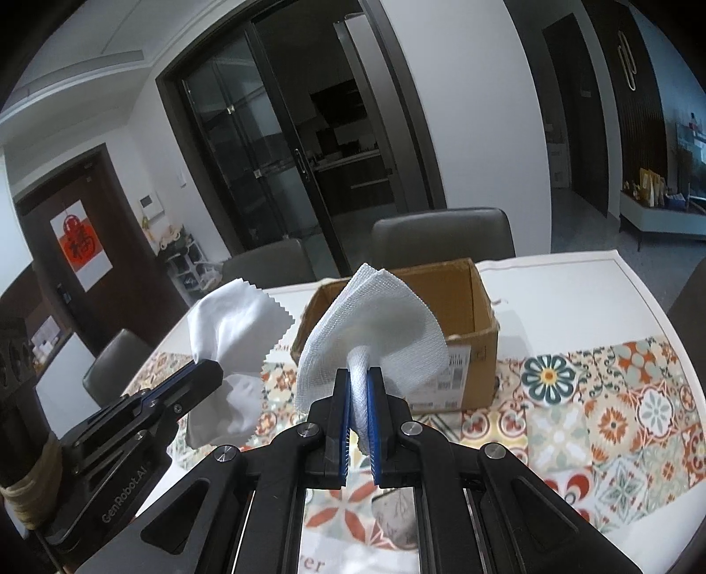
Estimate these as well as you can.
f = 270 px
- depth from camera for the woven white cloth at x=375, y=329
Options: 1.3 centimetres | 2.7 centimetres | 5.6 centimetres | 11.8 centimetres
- 11.8 centimetres
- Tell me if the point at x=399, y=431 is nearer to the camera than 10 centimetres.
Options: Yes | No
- Yes
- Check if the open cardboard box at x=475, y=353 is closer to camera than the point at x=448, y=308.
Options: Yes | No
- Yes
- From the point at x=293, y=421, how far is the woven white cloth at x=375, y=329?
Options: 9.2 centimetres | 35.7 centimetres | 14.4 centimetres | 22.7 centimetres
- 35.7 centimetres
